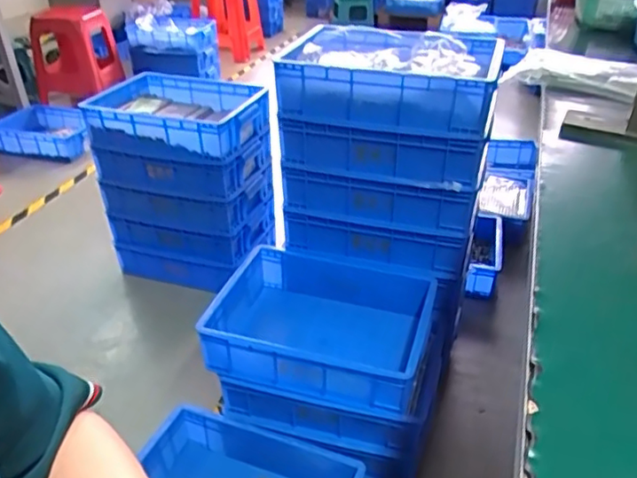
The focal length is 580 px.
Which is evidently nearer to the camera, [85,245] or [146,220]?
[146,220]

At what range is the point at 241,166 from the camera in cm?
149.5

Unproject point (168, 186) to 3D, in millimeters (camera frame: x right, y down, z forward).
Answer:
(-384, -133, 1495)

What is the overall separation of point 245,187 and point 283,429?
26.55 inches

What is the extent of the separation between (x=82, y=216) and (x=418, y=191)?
154.5 cm

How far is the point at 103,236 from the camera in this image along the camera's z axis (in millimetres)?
2210

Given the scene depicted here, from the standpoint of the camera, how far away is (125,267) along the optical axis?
172.6 cm

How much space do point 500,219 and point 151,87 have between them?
3.622ft

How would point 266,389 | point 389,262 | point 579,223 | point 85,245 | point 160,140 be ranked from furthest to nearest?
1. point 85,245
2. point 160,140
3. point 389,262
4. point 266,389
5. point 579,223

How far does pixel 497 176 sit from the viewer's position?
1951 mm

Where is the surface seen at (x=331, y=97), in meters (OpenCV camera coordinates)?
(0.024, -0.263, 1.090)

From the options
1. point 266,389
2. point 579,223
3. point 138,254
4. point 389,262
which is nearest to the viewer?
point 579,223

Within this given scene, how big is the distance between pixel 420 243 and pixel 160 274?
0.861m

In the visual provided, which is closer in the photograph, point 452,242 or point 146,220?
point 452,242

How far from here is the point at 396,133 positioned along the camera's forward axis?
1074mm

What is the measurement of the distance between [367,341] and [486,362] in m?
0.323

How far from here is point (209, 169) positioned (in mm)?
1447

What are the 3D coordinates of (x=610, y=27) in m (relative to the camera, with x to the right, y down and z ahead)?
(0.543, -0.394, 1.072)

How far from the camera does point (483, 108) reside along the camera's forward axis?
987 millimetres

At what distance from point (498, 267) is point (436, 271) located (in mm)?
468

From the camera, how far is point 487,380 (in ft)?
4.296

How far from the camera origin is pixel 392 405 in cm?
99.9

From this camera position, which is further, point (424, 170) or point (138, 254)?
point (138, 254)
